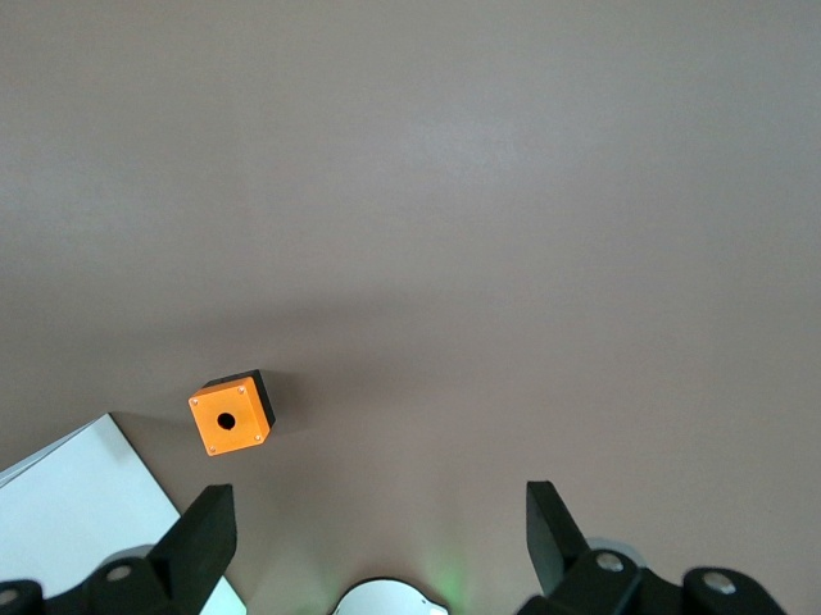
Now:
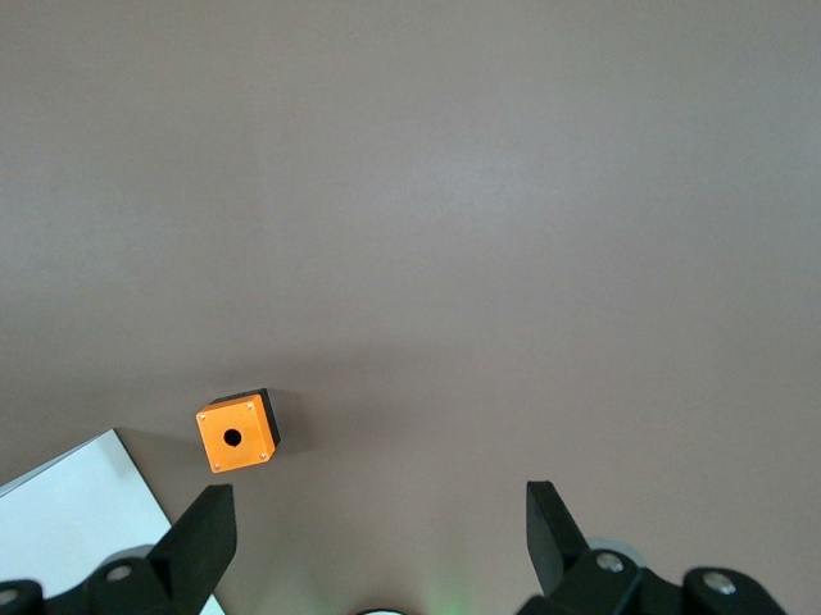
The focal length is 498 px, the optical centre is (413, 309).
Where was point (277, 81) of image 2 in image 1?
[253, 48]
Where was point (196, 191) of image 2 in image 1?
[175, 169]
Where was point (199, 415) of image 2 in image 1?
[192, 400]
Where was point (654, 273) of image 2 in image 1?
[652, 244]
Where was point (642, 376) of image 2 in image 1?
[637, 348]
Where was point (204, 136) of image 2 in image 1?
[179, 110]
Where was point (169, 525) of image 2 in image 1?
[171, 504]
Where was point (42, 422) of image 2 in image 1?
[37, 407]
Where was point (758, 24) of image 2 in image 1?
out of view
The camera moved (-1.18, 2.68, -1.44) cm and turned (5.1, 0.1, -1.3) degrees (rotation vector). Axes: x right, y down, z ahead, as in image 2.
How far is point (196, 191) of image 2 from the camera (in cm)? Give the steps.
Same point in image 1: (175, 169)
Lens distortion: small
Corrected for the turn = (175, 169) rotated by (-5.1, -0.1, 1.3) degrees = (182, 210)
Shift in y = 210 − 191 = 19 px
Pixels from centre = 210 − 309 = -99 px
Depth = (focal length × move down − pixels from centre × move ahead) / shift = (498 × 2.68 − (-99) × (-1.44)) / 19 = (1334.64 − 142.56) / 19 = 1192.08 / 19 = 62.7 cm
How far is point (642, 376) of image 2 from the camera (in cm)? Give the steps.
Same point in image 1: (637, 348)
Lens distortion: small
Corrected for the turn = (637, 348) rotated by (-5.1, -0.1, 1.3) degrees = (637, 398)
Shift in y = 398 − 376 = 22 px
Pixels from centre = 398 − 309 = 89 px
Depth = (focal length × move down − pixels from centre × move ahead) / shift = (498 × 2.68 − 89 × (-1.44)) / 22 = (1334.64 − (-128.16)) / 22 = 1462.8 / 22 = 66.5 cm
